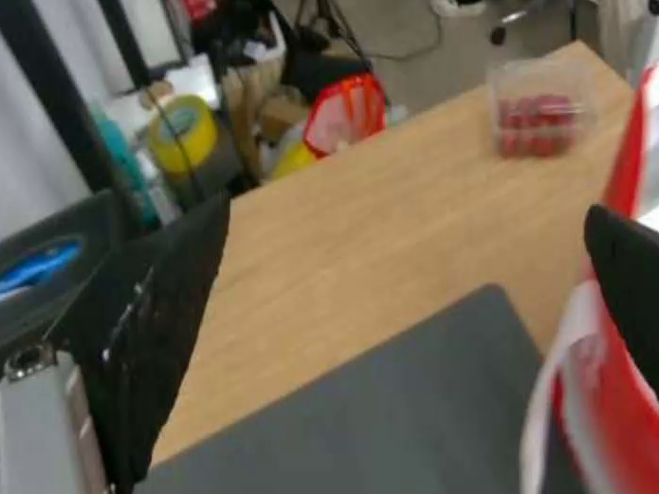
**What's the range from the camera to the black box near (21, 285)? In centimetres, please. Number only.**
54.4

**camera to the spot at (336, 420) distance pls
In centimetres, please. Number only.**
48.0

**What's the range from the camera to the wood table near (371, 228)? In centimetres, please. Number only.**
60.4

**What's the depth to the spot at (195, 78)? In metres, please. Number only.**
1.114

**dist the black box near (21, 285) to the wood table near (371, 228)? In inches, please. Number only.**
16.0

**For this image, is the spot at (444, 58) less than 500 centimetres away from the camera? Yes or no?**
Yes.

